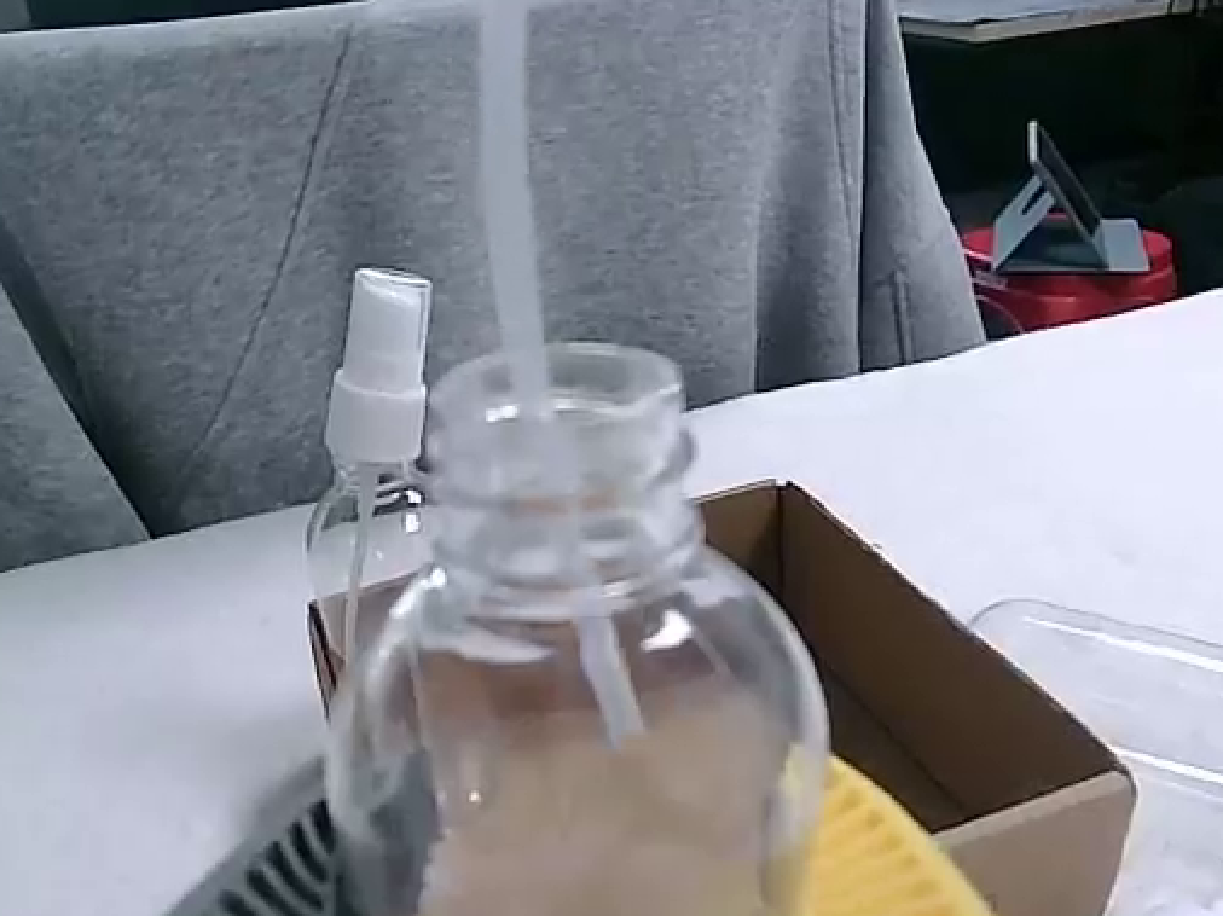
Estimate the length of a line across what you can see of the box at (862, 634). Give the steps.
Actual size ≈ 15.1 cm
Edge pixels: (729, 493), (1109, 896)
Size in pixels = sqrt((1109 - 729)^2 + (896 - 493)^2) = 554 px
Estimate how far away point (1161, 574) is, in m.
0.370
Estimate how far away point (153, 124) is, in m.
0.414
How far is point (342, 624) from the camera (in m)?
0.290
